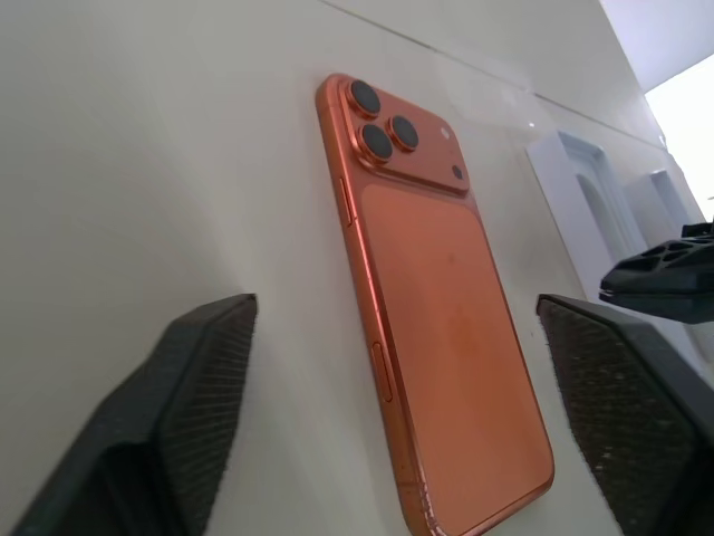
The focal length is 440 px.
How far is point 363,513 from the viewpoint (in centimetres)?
11.2

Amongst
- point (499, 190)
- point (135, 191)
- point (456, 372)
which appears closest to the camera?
point (135, 191)

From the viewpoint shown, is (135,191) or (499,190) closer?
(135,191)

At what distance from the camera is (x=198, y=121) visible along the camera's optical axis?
122 mm

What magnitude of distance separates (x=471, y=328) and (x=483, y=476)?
0.158 feet

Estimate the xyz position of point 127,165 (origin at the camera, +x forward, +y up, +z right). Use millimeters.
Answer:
(105, 25, -55)

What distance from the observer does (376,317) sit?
12.7cm

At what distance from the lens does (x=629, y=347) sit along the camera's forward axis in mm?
68

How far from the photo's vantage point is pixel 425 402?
0.416 ft

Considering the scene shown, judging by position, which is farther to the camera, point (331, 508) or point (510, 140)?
point (510, 140)

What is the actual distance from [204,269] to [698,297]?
0.595 ft

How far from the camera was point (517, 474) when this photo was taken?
0.472 feet

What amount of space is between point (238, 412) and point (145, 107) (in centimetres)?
8.2

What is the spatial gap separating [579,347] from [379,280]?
6.2 cm

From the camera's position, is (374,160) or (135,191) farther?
(374,160)

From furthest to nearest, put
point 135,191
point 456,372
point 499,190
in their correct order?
1. point 499,190
2. point 456,372
3. point 135,191

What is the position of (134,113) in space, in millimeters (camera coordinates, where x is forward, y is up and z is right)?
(111, 40, -56)

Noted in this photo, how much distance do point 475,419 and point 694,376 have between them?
0.277 ft

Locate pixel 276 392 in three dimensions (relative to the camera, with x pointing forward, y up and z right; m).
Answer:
(0.107, -0.030, -0.020)

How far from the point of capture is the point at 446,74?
0.247 meters

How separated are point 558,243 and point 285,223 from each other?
194mm

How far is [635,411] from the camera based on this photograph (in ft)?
0.214

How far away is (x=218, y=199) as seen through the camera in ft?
0.384
